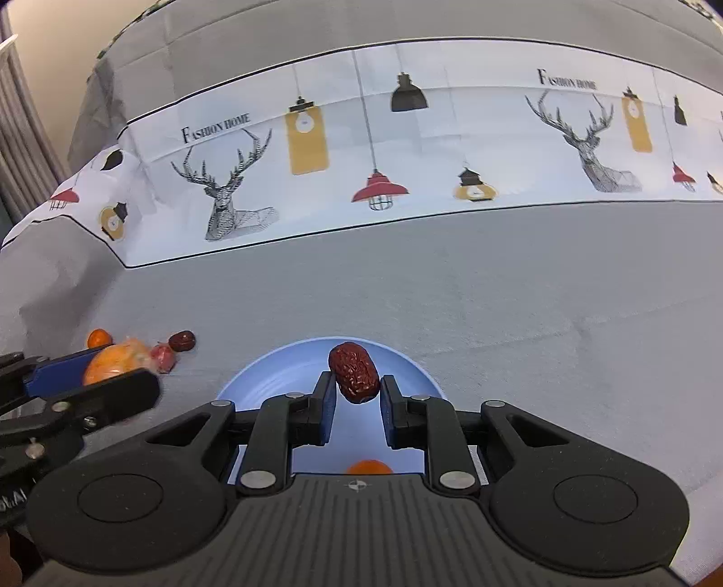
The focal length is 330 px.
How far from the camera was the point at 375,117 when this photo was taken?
46.9 cm

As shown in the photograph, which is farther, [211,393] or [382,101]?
[382,101]

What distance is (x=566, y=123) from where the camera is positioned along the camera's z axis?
436 millimetres

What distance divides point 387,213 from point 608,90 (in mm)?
503

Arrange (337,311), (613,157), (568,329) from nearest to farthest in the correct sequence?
(568,329) < (337,311) < (613,157)

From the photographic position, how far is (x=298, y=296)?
14.69 inches

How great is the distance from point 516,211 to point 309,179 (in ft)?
1.014

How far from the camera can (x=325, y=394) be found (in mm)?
112

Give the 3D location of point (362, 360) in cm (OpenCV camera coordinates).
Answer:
(0.2, 2.5, 14.8)

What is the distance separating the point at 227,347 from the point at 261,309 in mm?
58

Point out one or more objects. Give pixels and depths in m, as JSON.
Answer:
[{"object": "deer-print sheet", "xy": [362, 149], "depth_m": 0.486}, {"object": "red date", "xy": [354, 371], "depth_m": 0.144}, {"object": "small orange", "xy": [369, 466], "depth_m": 0.206}, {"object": "blue plate", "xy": [271, 375], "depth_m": 0.288}]

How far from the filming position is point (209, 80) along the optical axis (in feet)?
1.478

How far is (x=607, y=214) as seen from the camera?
0.379 meters

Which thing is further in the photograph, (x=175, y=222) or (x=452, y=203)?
(x=175, y=222)

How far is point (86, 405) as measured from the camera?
9.4 cm

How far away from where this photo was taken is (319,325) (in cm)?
34.0

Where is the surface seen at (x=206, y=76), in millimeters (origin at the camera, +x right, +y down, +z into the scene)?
(-260, -389, 446)

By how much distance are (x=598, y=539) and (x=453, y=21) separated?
2.030 feet
